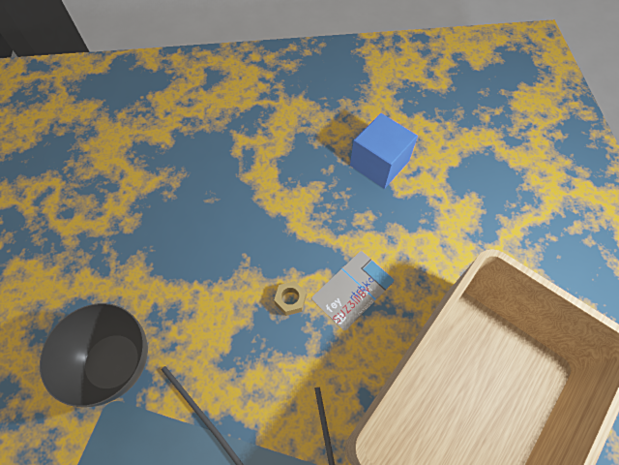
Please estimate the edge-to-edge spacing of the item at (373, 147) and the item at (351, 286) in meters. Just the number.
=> 0.095
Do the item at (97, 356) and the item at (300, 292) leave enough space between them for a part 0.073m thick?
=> yes
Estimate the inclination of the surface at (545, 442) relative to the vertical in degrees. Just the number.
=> 0
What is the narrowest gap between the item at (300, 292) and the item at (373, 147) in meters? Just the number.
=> 0.175
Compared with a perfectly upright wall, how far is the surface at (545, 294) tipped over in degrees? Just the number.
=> 0
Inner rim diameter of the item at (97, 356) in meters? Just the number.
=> 0.097
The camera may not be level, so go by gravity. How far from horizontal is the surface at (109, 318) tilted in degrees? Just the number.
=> 63
